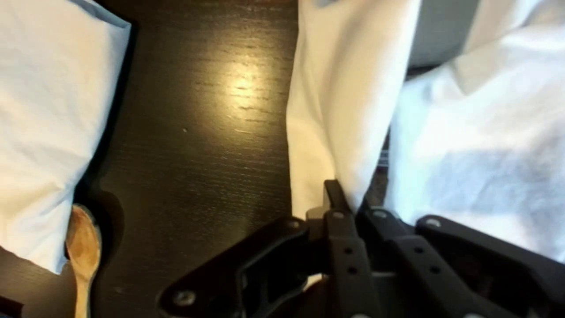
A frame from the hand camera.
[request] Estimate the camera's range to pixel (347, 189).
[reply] 15.0 centimeters
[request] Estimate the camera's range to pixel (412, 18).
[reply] 12.2 centimeters
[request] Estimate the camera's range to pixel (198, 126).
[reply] 24.3 centimeters
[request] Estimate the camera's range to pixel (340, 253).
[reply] 9.6 centimeters
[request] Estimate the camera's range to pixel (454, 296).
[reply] 7.6 centimeters
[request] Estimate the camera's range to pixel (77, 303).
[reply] 35.4 centimeters
